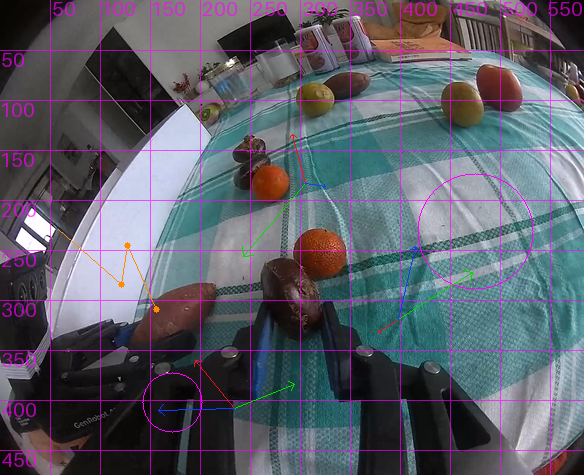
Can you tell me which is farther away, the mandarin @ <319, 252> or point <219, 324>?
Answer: point <219, 324>
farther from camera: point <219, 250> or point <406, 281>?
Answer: point <219, 250>
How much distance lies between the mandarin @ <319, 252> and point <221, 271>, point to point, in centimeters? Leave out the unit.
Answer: 9.9
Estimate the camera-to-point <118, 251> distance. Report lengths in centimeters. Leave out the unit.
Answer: 21.0
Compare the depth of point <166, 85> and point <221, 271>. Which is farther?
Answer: point <166, 85>
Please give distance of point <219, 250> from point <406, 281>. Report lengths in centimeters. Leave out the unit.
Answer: 16.0
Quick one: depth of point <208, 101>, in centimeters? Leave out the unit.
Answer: 226.6
